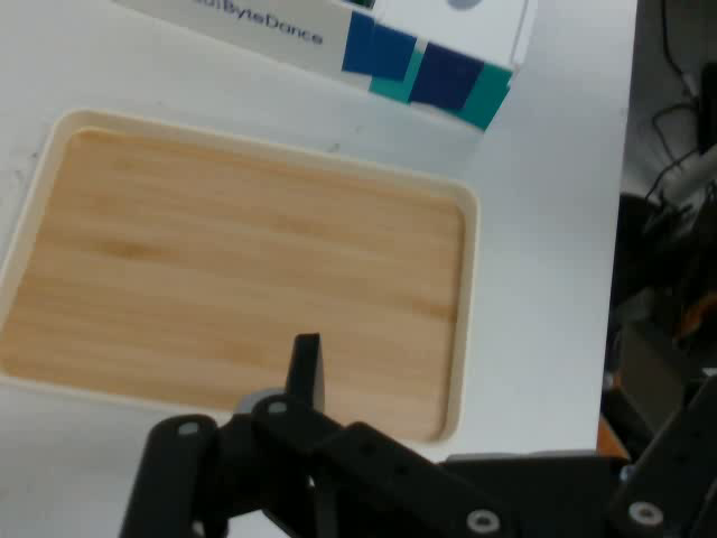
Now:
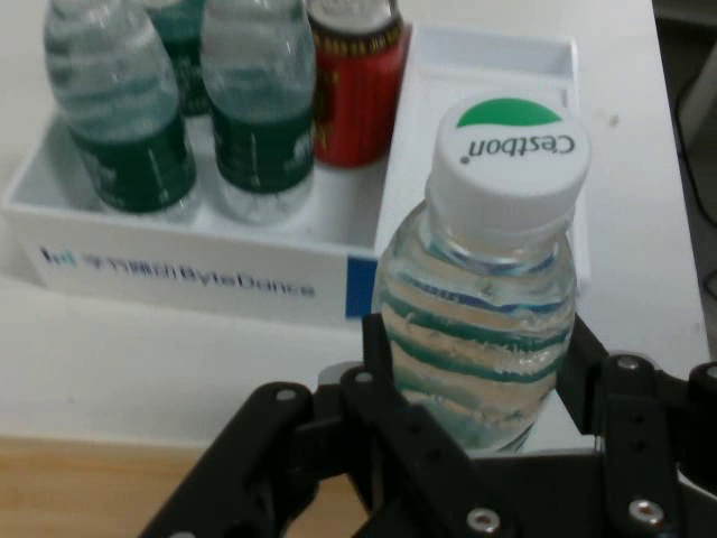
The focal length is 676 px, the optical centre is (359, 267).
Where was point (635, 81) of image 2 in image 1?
out of view
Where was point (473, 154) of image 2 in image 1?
out of view
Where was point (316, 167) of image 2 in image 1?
out of view
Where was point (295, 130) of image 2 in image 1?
out of view
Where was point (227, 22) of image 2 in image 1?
out of view
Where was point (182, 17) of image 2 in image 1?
out of view
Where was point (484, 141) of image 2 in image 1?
out of view
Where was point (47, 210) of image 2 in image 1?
out of view
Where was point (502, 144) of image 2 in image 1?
out of view
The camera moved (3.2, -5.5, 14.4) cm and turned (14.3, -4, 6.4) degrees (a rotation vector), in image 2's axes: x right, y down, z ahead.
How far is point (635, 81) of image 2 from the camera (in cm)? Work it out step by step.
Match in image 1: out of view, so can't triangulate
Estimated depth: about 54.2 cm
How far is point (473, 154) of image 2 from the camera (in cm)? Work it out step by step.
Match in image 1: out of view, so can't triangulate
Estimated depth: about 14.0 cm
